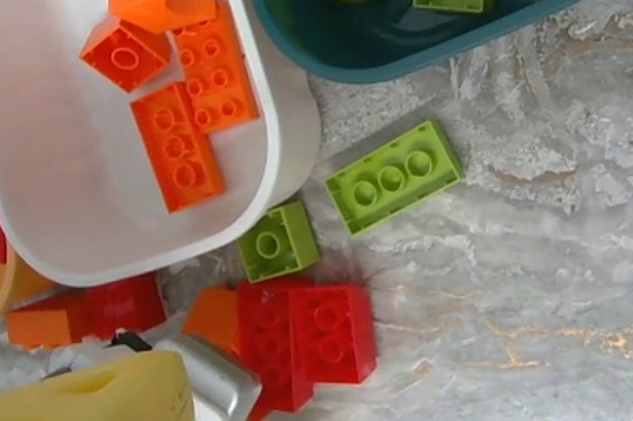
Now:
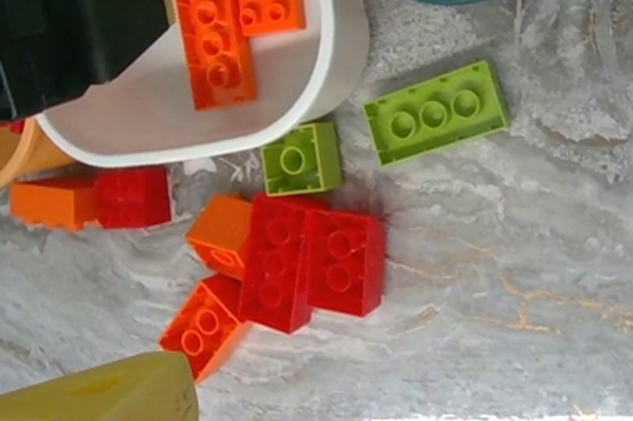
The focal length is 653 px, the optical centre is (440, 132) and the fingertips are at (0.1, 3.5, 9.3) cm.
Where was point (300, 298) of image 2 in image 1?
[298, 375]
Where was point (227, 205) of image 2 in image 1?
[214, 297]
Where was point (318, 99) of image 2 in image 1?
[276, 187]
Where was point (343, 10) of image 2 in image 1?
[285, 95]
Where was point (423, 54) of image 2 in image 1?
[373, 122]
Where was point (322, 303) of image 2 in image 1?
[320, 377]
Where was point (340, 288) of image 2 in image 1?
[334, 359]
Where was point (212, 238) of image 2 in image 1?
[205, 332]
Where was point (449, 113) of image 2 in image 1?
[405, 175]
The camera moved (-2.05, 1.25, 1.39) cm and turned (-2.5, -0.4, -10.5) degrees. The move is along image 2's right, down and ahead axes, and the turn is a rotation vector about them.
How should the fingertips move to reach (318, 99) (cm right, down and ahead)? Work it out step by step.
Match in image 1: (276, 187)
Lens distortion: small
With the camera's turn undone = (276, 187) rotated by (2.5, 0.4, 10.5) degrees = (276, 128)
Shift in x = 276 - 318 = -42 px
Pixels from centre = 276 - 440 = -164 px
Depth = (focal length * move right - pixels from centre * move ahead) / shift = (653 * (-2.05) - (-164) * 1.39) / (-42) = (-1338.65 - (-227.96)) / (-42) = -1110.69 / (-42) = 26.4 cm
Right of the camera = (x - centre x) * depth / focal length = (318 - 440) * 26.4 / 653 = -4.9 cm
Down from the camera = (y - centre y) * depth / focal length = (99 - 132) * 26.4 / 653 = -1.3 cm
From the fingertips = (right, down, depth) - fingertips = (-4.9, -1.3, 26.4) - (0.1, 3.5, 9.3) = (-5.0, -4.8, 17.1) cm
If I closed now, would that point be between the fingertips? no
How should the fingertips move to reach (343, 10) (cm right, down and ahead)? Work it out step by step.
Match in image 1: (285, 95)
Lens distortion: small
With the camera's turn undone = (285, 95) rotated by (2.5, 0.4, 10.5) degrees = (301, 39)
Shift in x = 301 - 343 = -42 px
Pixels from centre = 301 - 440 = -139 px
Depth = (focal length * move right - pixels from centre * move ahead) / shift = (653 * (-2.05) - (-139) * 1.39) / (-42) = (-1338.65 - (-193.21)) / (-42) = -1145.44 / (-42) = 27.3 cm
Right of the camera = (x - centre x) * depth / focal length = (343 - 440) * 27.3 / 653 = -4.1 cm
Down from the camera = (y - centre y) * depth / focal length = (10 - 132) * 27.3 / 653 = -5.1 cm
From the fingertips = (right, down, depth) - fingertips = (-4.1, -5.1, 27.3) - (0.1, 3.5, 9.3) = (-4.2, -8.6, 18.0) cm
If I closed now, would that point be between the fingertips? no
